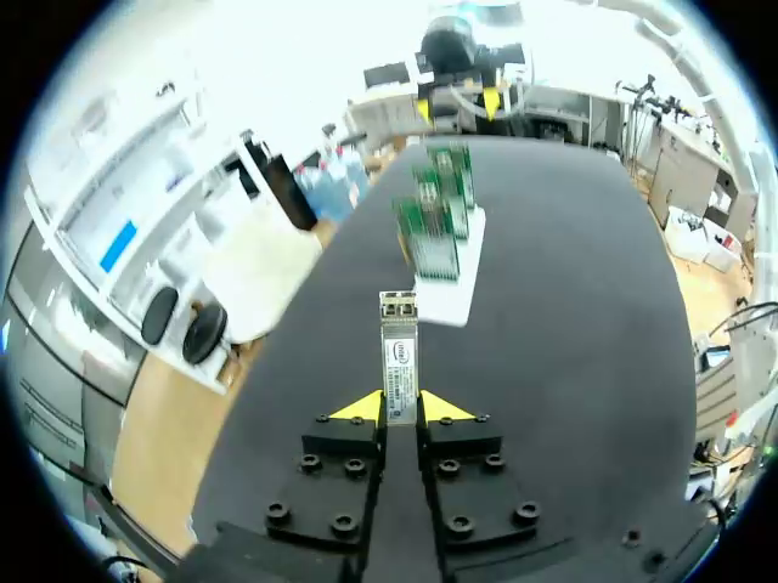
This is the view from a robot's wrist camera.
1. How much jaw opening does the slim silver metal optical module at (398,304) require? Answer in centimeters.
about 1.4 cm
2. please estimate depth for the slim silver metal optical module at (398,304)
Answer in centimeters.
about 10.4 cm
